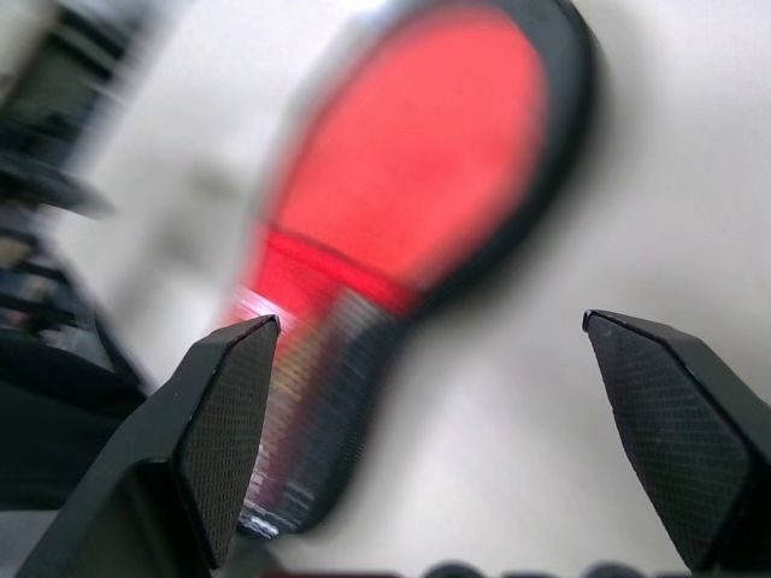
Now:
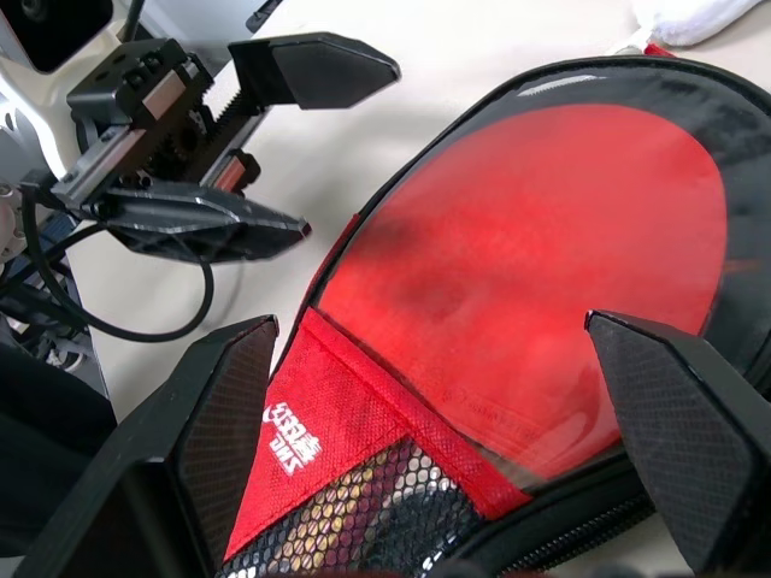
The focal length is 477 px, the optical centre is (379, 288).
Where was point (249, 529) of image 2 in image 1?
hidden
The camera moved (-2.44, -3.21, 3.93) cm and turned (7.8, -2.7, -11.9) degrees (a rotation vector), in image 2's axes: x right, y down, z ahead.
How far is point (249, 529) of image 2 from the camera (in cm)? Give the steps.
In image 1: hidden, so can't triangulate
Depth by eye ≈ 16.6 cm
